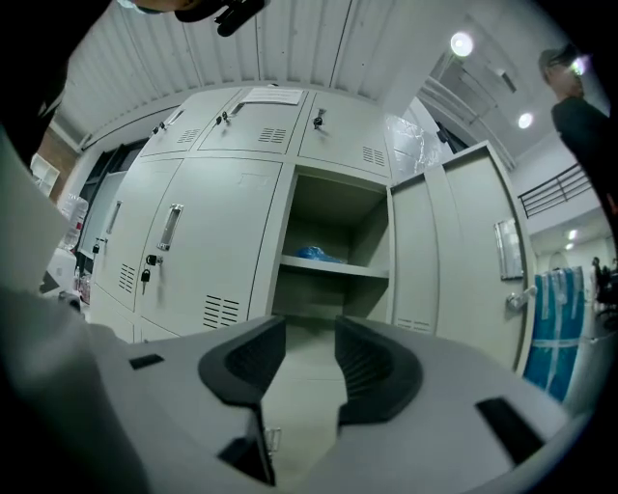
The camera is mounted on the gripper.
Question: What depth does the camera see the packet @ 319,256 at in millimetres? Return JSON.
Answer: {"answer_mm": 341}

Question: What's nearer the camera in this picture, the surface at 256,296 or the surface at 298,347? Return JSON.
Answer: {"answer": "surface at 256,296"}

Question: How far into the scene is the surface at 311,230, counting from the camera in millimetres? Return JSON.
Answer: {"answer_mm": 704}

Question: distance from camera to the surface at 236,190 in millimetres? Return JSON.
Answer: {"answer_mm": 287}

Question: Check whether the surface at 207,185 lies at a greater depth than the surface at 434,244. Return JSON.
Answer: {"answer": true}

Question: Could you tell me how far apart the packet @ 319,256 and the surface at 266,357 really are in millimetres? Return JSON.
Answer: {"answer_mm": 268}

